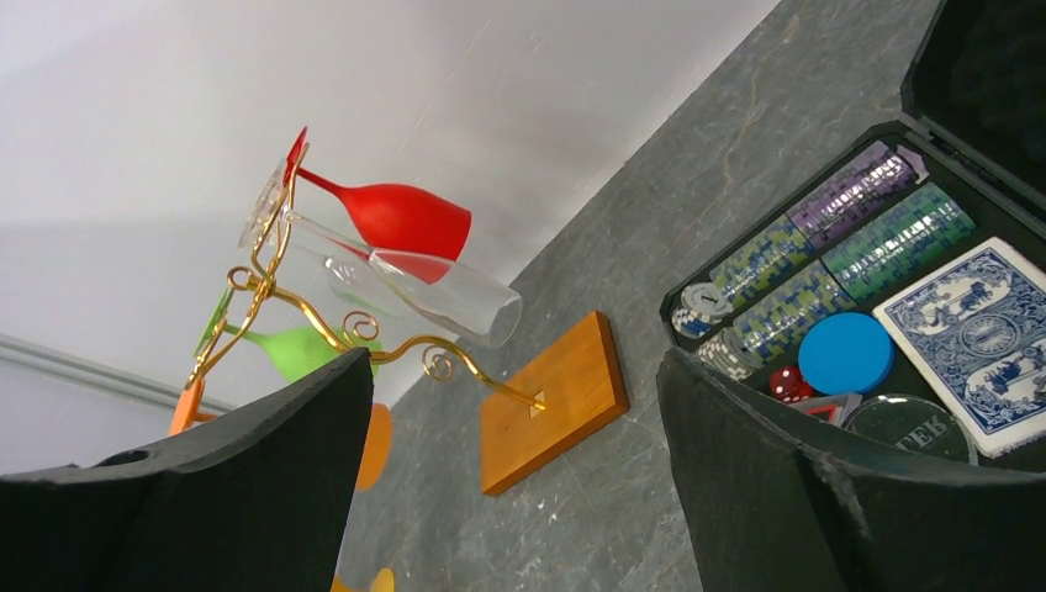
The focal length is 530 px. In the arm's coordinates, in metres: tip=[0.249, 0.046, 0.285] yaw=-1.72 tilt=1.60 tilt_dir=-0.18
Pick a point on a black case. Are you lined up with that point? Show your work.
Black case: at (975, 128)
Spot straight below the gripper: (933, 548)
Gap right in the image ~ 0.130 m
Gap up in the image ~ 0.181 m
Image right, in the arm's axes = (cos(yaw), sin(yaw)) = (cos(-1.72), sin(-1.72)) = (-0.149, -0.989)
Image up, in the arm's axes = (-sin(yaw), cos(yaw)) = (0.989, -0.149)
Move = gap right * image right + gap up * image up = 0.130 * (-0.149, -0.989) + 0.181 * (0.989, -0.149) = (0.160, -0.156) m
Goal = tip + move = (0.249, 0.046) + (0.160, -0.156) = (0.409, -0.110) m
Length of the move = sqrt(0.160**2 + (-0.156)**2) = 0.223 m
Lined up (within 0.02 m)? 0.223 >= 0.02, so no
